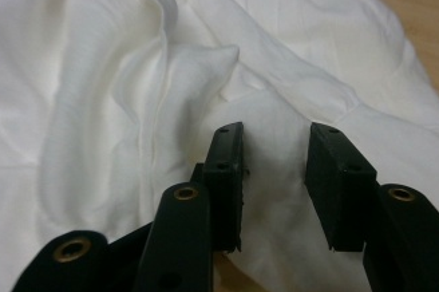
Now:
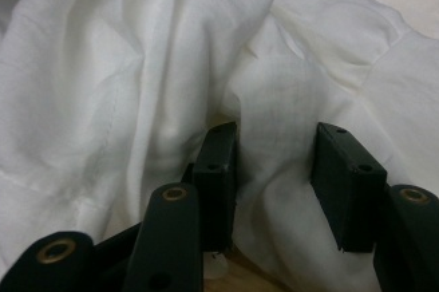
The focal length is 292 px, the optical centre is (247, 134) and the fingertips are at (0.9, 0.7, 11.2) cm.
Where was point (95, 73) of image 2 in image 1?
[109, 140]
